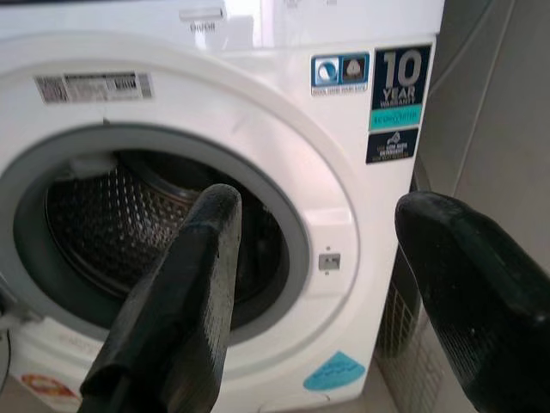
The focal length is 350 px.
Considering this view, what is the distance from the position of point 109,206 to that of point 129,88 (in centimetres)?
29.2

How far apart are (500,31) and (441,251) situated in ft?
1.298

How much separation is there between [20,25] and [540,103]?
433mm

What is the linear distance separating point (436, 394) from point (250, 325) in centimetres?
32.2

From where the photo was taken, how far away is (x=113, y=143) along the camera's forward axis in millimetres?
313

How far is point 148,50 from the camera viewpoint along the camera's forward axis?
0.262 meters

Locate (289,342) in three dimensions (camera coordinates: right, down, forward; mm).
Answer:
(20, 199, 495)

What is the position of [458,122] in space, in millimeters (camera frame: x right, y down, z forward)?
(232, -101, 438)

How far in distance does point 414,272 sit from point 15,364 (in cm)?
57.8

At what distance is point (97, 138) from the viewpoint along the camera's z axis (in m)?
0.309

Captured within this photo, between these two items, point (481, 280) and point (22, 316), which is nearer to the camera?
point (481, 280)

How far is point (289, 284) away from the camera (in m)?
0.431

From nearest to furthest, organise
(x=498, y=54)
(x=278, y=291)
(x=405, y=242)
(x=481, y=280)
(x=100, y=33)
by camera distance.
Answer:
1. (x=481, y=280)
2. (x=405, y=242)
3. (x=100, y=33)
4. (x=498, y=54)
5. (x=278, y=291)

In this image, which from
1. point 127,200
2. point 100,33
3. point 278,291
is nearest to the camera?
point 100,33

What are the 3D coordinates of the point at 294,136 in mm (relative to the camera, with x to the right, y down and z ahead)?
(17, -59, 311)

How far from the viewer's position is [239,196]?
0.098 metres

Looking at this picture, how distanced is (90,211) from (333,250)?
347mm

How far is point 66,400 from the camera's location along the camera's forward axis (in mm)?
564

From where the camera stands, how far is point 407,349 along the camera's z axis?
0.585 meters

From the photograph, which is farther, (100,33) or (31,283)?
(31,283)

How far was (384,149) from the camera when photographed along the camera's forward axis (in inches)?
12.68

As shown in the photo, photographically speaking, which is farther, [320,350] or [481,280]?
[320,350]

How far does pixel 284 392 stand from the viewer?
0.568 metres
